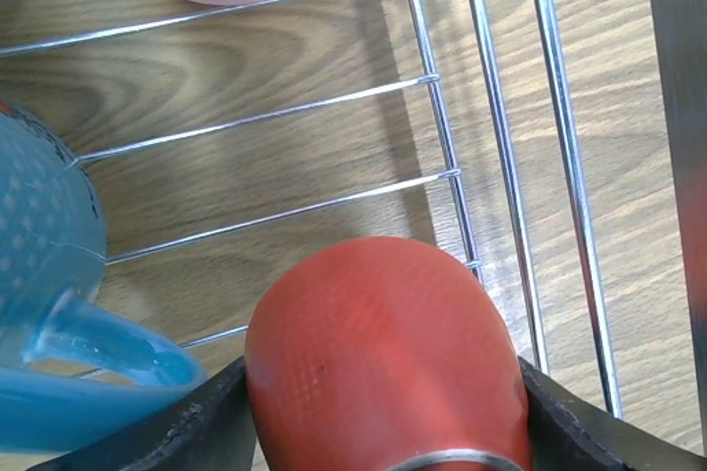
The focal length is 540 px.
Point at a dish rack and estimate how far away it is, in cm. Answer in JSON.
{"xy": [688, 19], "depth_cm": 8.7}
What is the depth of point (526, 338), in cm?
21.0
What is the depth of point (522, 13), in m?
0.188
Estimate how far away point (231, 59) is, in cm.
17.4
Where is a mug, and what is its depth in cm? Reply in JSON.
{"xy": [389, 397], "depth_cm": 10.2}
